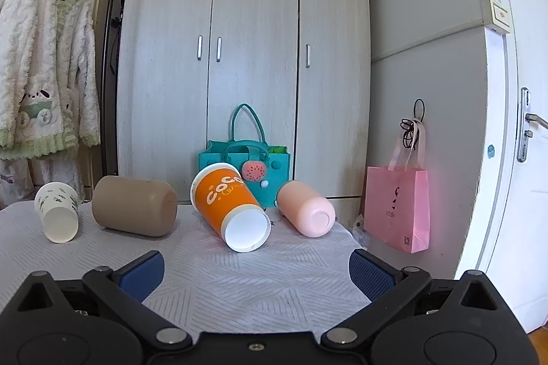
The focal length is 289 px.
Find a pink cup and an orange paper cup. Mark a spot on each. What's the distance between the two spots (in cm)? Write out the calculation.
Pink cup: pixel (306, 208), depth ≈ 37.9 cm
Orange paper cup: pixel (230, 206), depth ≈ 33.9 cm
Gap in the image plane ≈ 9.7 cm
Depth gap = 37.9 − 33.9 = 4.0 cm
Straight-line distance = √(gap in the image plane² + depth gap²) = √(9.7² + 4.0²) = 10.5 cm
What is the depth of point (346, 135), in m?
1.175
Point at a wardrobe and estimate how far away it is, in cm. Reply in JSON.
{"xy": [248, 53], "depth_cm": 101.3}
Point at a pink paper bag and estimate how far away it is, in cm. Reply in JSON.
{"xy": [397, 208], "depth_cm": 87.2}
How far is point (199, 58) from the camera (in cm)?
98.4
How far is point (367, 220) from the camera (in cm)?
104.8
